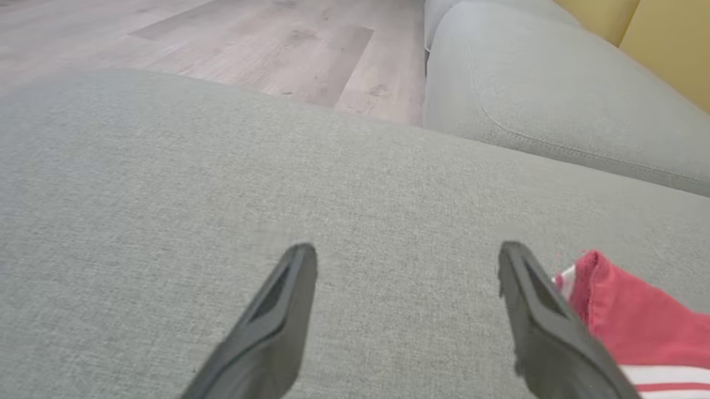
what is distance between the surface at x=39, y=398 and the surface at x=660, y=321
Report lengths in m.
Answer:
Estimated: 0.277 m.
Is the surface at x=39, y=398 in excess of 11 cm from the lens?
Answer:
Yes
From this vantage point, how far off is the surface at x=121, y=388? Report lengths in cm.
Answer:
The camera is 18.6 cm from the surface at x=121, y=388.
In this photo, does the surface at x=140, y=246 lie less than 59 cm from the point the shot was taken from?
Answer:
Yes
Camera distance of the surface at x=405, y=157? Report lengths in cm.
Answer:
38.2 cm or so.
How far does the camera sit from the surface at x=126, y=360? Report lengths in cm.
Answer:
I'd estimate 19.5 cm.
